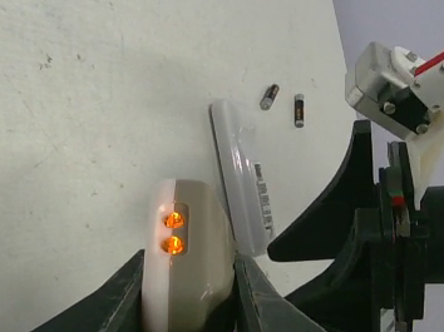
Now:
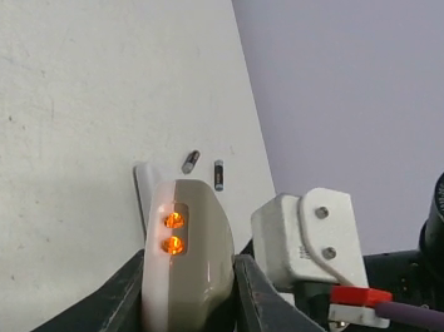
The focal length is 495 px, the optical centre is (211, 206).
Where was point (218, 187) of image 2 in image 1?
[299, 124]
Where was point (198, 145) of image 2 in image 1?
[277, 79]
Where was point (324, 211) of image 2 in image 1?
moved
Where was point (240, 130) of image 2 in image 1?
[322, 60]
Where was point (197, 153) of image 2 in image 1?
[276, 87]
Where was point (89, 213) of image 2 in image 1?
[163, 156]
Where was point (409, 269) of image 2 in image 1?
moved
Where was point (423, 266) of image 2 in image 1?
moved
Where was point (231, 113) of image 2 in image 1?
[312, 41]
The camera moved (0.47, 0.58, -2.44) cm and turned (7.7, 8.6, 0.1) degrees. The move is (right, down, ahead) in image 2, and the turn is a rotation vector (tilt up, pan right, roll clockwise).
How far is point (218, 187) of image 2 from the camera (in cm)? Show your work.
Same point in image 1: (299, 124)
Lens distortion: small
Without the rotation = (299, 124) rotated by (-7.7, -8.6, -0.1) degrees = (223, 192)
Shift in x = 223 - 218 = 5 px, too small to triangulate
Depth by eye: about 60.4 cm
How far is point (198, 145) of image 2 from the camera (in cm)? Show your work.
Same point in image 1: (277, 79)
Lens distortion: small
Without the rotation = (277, 79) rotated by (-7.7, -8.6, -0.1) degrees = (201, 149)
Shift in y = 149 - 145 = 4 px, too small to triangulate
Depth by eye: about 58.9 cm
